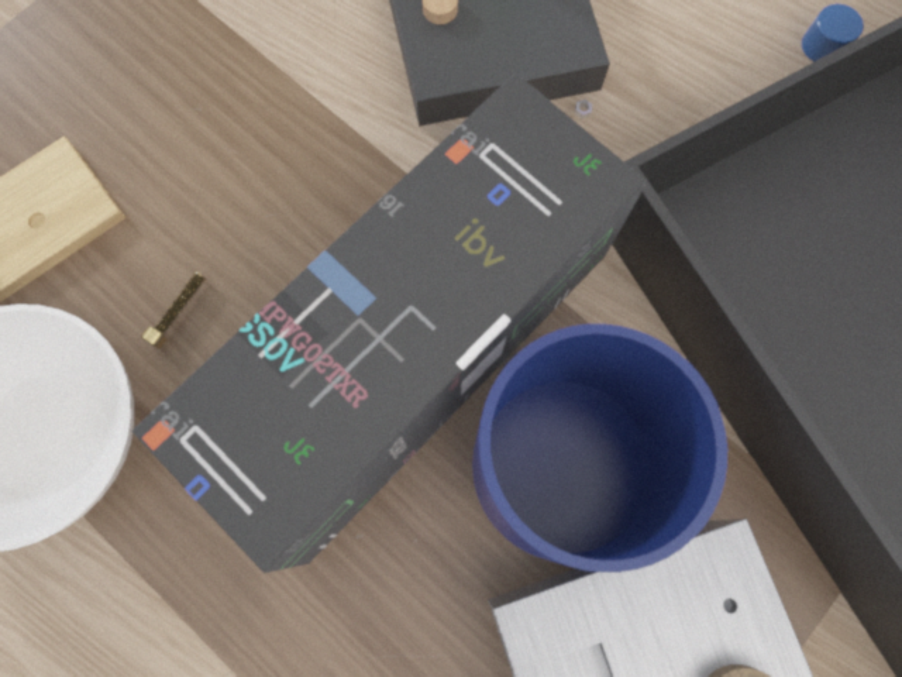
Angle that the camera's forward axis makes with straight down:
15 deg
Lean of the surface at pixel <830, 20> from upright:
90 deg
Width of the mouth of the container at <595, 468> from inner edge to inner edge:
0.09 m
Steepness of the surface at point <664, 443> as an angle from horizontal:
90 deg
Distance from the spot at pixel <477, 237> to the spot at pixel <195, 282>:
0.18 m
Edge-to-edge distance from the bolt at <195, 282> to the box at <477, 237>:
0.06 m
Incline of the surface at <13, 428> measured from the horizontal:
0 deg
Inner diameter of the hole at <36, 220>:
0.01 m
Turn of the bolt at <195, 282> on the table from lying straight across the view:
58 deg
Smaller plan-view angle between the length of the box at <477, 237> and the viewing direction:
44 deg
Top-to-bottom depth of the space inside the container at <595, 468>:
0.10 m
